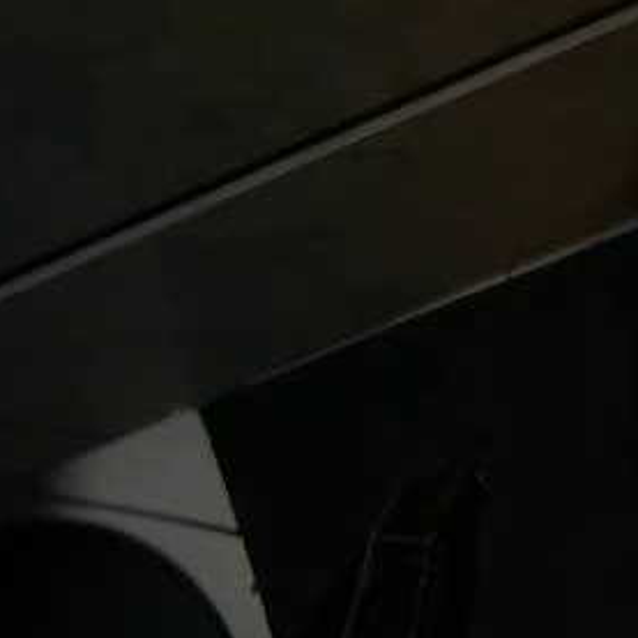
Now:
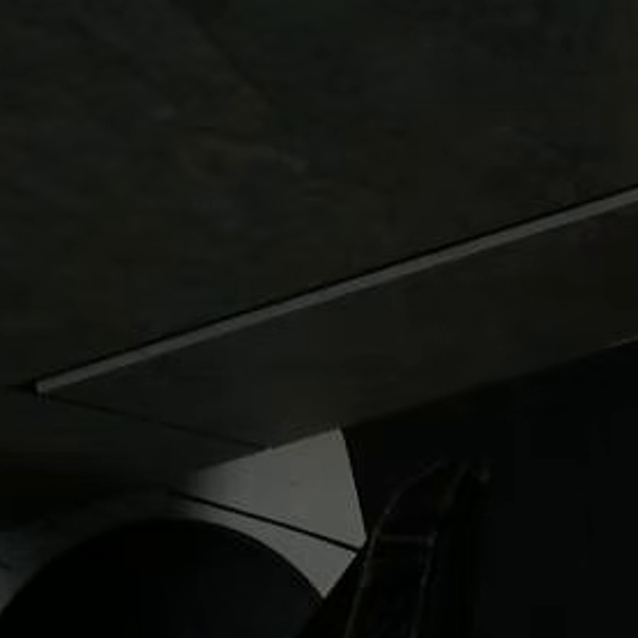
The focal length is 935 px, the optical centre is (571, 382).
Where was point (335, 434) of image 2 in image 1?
[190, 415]
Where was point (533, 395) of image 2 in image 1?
[386, 355]
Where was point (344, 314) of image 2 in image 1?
[111, 281]
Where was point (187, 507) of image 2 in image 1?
[55, 507]
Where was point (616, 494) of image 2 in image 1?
[478, 445]
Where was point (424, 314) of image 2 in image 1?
[208, 275]
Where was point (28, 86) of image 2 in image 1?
out of view
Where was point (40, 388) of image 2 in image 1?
out of view
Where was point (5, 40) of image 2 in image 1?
out of view
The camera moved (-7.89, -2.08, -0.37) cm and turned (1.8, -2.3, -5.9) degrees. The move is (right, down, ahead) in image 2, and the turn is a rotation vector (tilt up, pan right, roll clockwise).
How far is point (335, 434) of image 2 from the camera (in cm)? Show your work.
Match in image 1: (190, 415)
Lens distortion: small
With the camera's turn undone = (190, 415) rotated by (-1.8, 2.3, 5.9) degrees = (230, 407)
Disparity in x = 230 - 335 = -105 px
Pixels from centre = 230 - 571 = -341 px
Depth = (focal length × move right - pixels from centre × move ahead) / disparity = (935 × (-7.89) - (-341) × (-0.37)) / (-105) = (-7377.15 - 126.17) / (-105) = -7503.32 / (-105) = 71.5 cm
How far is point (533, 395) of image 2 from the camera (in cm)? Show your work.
Match in image 1: (386, 355)
Lens distortion: small
With the camera's turn undone = (386, 355) rotated by (-1.8, 2.3, 5.9) degrees = (427, 368)
Disparity in x = 427 - 533 = -106 px
Pixels from centre = 427 - 571 = -144 px
Depth = (focal length × move right - pixels from centre × move ahead) / disparity = (935 × (-7.89) - (-144) × (-0.37)) / (-106) = (-7377.15 - 53.28) / (-106) = -7430.43 / (-106) = 70.1 cm
